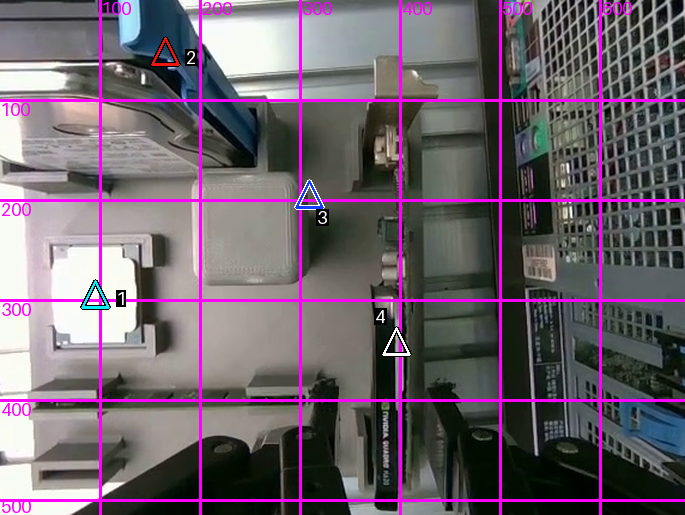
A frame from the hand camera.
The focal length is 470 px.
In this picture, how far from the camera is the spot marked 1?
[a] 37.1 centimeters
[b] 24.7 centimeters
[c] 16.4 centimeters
b
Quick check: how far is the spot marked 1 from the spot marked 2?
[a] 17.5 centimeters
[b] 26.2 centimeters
a
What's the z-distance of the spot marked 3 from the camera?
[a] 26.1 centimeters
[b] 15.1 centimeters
a
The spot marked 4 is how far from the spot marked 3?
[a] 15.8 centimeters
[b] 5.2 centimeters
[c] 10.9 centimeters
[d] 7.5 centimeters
c
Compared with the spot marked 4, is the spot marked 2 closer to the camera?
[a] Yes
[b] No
a
